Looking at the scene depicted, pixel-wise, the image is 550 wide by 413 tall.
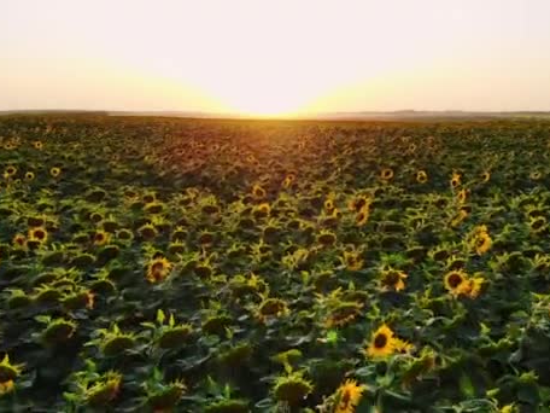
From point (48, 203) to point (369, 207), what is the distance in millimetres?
4871

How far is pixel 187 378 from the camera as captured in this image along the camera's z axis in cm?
553

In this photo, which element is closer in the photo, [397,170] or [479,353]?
[479,353]

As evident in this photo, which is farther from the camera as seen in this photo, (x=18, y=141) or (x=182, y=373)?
(x=18, y=141)

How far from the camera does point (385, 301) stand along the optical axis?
22.7 feet

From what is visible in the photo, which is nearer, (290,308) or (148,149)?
(290,308)

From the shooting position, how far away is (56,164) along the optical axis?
57.6 feet

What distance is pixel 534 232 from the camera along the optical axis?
9120 mm

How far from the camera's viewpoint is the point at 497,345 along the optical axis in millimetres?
5597

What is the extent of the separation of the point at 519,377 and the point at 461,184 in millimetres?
11511

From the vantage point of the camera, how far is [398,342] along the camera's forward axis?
17.1 ft

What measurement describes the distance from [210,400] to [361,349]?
119cm

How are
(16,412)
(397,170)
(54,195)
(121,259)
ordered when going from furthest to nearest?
(397,170) → (54,195) → (121,259) → (16,412)

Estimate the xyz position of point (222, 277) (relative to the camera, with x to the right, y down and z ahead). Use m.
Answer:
(-0.50, 0.67, 7.30)

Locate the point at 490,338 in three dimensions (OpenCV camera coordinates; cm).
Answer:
(180, 110, 631)

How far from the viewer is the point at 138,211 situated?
10.9 m

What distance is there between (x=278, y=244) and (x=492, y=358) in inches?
157

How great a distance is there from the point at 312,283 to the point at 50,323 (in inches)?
93.9

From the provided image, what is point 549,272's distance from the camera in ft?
25.1

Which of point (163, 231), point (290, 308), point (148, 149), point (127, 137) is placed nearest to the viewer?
point (290, 308)

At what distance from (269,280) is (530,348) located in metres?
2.81

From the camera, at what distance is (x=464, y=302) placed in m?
6.78

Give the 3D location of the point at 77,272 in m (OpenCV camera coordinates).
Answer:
(-1.87, 0.62, 7.29)
